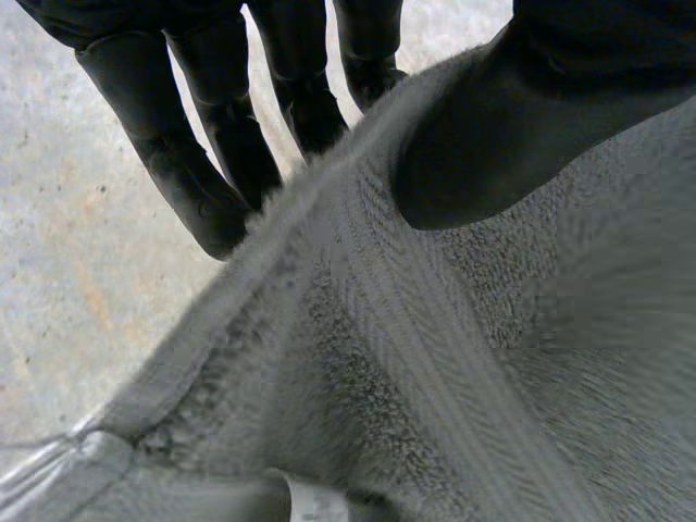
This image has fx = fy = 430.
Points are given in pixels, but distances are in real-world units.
Question: Please determine how far apart the point at column 140, row 186 and the point at column 83, row 161 are. Round it.
Answer: About 4 inches apart.

Question: quick q: the point at column 83, row 161 under 10 inches from the cam?
Answer: Nope

Question: Report the point-to-point distance between the point at column 124, row 360 and the point at column 29, row 106. Round it.
Answer: 17 inches

Question: In this picture, how far from the camera is the point at column 7, row 372? Round it.
Answer: Approximately 22 inches.

Question: distance the point at column 7, row 372 and the point at column 11, row 199
Round it.
Answer: My estimate is 10 inches.

Question: camera to the point at column 124, row 360 distance pls
Round it.
Answer: Approximately 23 inches.

